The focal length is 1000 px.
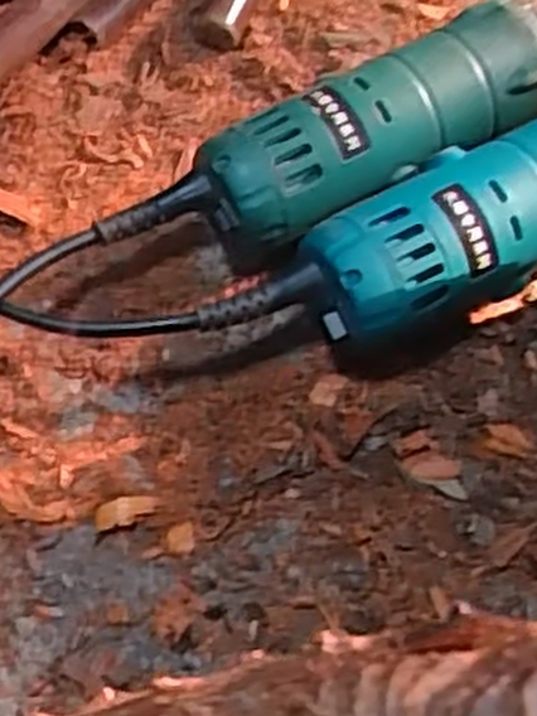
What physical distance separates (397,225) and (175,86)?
14.6 cm

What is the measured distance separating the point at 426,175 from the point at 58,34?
7.36 inches

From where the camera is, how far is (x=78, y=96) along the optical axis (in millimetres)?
440

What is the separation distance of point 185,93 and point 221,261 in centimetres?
8.7

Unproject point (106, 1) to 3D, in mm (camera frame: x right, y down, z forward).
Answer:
(-75, -165, 454)

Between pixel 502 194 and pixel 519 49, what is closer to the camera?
pixel 502 194

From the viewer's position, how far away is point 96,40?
1.464ft

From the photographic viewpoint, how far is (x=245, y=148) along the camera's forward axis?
14.81 inches

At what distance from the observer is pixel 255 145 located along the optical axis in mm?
376

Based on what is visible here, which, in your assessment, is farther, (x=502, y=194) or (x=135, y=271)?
(x=135, y=271)

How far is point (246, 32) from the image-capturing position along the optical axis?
45.8cm

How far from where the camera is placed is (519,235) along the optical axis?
36.9 centimetres

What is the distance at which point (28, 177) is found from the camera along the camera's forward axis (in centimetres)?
42.3

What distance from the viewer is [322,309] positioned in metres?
0.37

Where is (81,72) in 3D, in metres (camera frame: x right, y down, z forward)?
(-0.084, -0.129, 0.442)

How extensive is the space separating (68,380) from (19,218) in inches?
2.96

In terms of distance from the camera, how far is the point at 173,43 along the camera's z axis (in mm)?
457

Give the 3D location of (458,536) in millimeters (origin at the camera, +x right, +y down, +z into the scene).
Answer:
(67, 63, 364)

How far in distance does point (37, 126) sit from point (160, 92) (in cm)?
5.8

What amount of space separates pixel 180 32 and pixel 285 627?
0.895 feet
